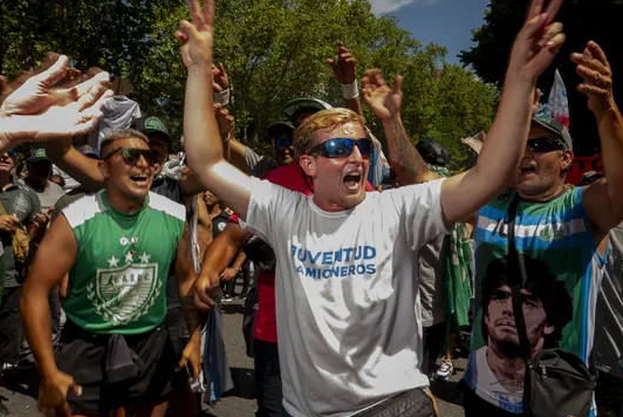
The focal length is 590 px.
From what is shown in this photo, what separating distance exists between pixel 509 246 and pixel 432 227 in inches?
31.2

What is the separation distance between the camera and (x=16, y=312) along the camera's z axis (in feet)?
17.8

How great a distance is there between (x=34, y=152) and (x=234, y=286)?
4.69m

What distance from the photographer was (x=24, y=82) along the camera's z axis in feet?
6.66

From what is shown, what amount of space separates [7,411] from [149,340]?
2586mm

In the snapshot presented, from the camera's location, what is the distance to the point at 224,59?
28.5 meters

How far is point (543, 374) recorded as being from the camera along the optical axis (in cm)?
242

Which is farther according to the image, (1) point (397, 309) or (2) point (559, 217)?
(2) point (559, 217)

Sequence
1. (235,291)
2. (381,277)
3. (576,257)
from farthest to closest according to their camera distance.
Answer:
(235,291), (576,257), (381,277)

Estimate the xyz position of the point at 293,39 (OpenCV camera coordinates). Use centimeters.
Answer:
(-92, -862, 3017)

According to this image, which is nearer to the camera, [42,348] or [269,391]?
[42,348]

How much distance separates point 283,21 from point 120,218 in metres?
27.4

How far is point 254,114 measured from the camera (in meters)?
33.2

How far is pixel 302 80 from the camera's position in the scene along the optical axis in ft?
106

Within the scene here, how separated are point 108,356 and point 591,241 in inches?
91.9

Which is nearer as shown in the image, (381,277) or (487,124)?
(381,277)

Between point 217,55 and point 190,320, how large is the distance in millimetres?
26821

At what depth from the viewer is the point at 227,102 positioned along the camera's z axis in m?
3.29

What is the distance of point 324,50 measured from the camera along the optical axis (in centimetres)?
3084

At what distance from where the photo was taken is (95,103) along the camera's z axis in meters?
2.15

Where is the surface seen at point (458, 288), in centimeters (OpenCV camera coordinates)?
(116, 63, 464)

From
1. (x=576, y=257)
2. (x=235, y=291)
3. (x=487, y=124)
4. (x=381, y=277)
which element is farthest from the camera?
(x=487, y=124)

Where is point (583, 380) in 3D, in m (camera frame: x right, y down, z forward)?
(1.12, 0.71, 2.42)
